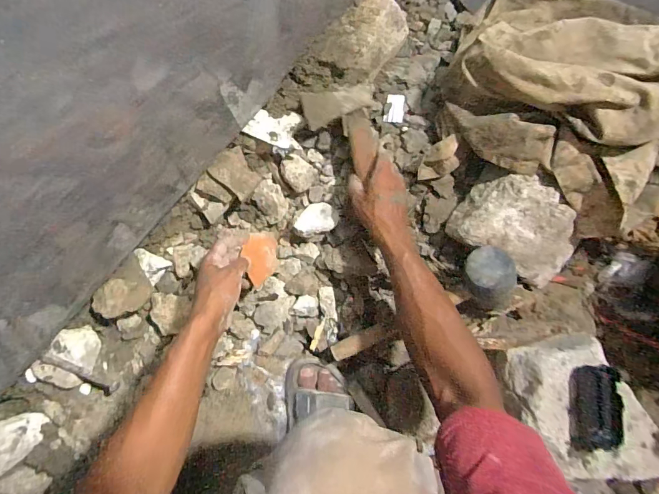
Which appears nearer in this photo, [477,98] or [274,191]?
[477,98]

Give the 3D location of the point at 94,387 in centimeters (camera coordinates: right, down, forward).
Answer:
(-35.1, 21.0, 56.7)

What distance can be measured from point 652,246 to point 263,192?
625 mm

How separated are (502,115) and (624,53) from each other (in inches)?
5.84

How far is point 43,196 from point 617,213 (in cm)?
81.3

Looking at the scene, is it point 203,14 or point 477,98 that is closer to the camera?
point 203,14

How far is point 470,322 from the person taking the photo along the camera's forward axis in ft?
2.086

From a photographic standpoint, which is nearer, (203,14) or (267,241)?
(203,14)

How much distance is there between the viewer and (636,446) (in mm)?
545

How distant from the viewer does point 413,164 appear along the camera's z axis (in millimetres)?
620

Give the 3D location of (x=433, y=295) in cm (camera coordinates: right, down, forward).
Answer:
(12.7, 6.0, 46.6)

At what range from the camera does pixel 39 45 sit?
201 mm

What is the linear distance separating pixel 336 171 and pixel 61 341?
1.578 ft

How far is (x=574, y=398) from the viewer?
53.5 cm

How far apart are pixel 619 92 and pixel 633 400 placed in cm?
41.8

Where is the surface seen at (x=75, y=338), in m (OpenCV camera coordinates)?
(-0.367, 0.132, 0.550)

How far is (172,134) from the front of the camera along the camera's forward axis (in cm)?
59.7

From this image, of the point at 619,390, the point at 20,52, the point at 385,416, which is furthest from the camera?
the point at 385,416

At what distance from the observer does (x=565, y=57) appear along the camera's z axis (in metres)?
0.492

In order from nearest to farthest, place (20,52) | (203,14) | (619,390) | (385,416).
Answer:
(20,52), (203,14), (619,390), (385,416)

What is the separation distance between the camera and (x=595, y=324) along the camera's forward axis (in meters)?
0.669

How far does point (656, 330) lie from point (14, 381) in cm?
101.3

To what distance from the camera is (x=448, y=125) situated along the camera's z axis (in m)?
0.574
